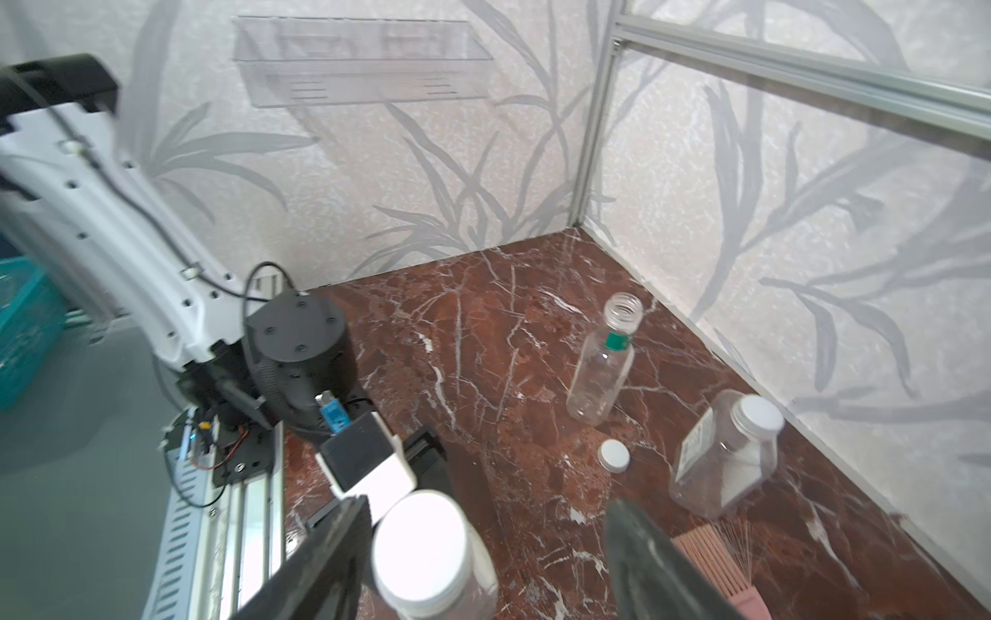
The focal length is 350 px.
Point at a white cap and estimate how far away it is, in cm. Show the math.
Pixel: (758, 420)
Edges: (750, 435), (766, 399)
Span in the image = sqrt((766 - 750)^2 + (435 - 399)^2) = 39 px
Actual span ≈ 3.9 cm
Distance = focal length * actual span / span in the image = 350 * 3.9 / 39 = 35.0 cm
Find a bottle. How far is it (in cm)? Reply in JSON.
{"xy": [728, 453], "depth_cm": 36.1}
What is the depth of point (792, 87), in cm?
46.6
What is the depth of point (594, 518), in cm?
43.5
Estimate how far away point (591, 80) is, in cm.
73.6
